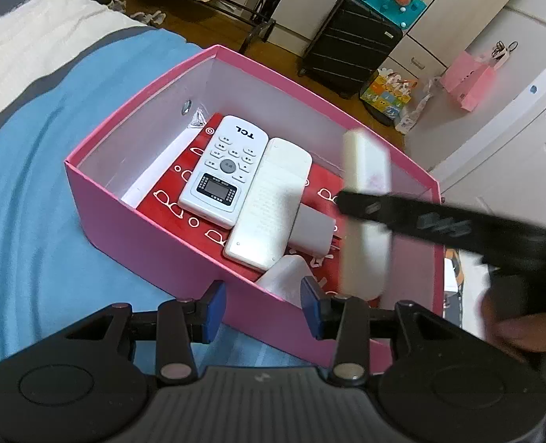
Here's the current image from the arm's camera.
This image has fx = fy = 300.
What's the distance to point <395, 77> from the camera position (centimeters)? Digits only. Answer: 143.1
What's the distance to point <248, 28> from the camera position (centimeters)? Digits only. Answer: 139.2
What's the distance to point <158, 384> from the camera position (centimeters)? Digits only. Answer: 5.7
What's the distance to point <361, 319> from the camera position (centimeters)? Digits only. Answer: 8.1
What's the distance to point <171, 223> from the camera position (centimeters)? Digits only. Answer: 24.6
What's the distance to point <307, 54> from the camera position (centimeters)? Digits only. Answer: 131.2
